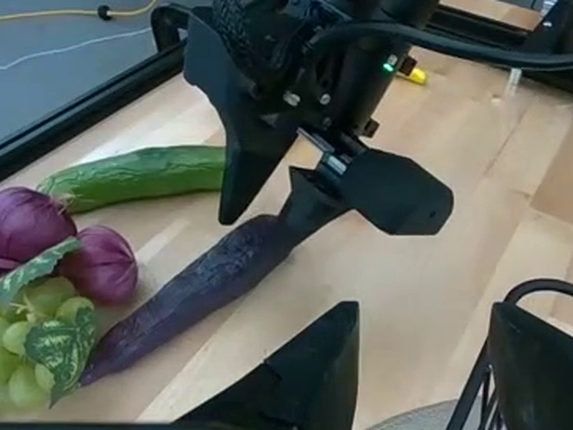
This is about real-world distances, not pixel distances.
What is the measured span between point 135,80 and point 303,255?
33.1 cm

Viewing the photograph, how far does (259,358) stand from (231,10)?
0.226m

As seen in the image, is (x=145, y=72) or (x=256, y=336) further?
(x=145, y=72)

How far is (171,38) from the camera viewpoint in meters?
0.753

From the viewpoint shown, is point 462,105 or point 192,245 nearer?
point 192,245

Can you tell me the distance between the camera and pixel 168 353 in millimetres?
366

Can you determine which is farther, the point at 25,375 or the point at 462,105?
the point at 462,105

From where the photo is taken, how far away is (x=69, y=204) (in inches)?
17.65

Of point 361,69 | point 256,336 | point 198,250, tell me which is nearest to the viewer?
point 361,69

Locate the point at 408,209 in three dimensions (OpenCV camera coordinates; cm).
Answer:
(6.6, -0.3, 26.7)

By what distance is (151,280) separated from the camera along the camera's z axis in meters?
0.417

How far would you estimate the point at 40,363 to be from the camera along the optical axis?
29.0 centimetres

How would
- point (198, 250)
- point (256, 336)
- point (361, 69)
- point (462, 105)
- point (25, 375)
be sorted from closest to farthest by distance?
point (361, 69) → point (25, 375) → point (256, 336) → point (198, 250) → point (462, 105)

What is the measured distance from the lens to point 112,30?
2.444 metres

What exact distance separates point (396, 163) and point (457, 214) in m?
0.212

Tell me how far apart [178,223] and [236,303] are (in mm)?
107

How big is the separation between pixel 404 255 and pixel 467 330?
0.086 m

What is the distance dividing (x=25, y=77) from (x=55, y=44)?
10.95 inches

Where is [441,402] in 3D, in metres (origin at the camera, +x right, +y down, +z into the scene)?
(0.105, 0.127, 0.326)

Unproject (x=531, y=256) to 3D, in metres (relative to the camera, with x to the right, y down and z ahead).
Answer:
(0.213, 0.036, 0.414)

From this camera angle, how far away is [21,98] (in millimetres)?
2032

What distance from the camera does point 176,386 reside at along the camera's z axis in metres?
0.347

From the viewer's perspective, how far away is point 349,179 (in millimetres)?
271
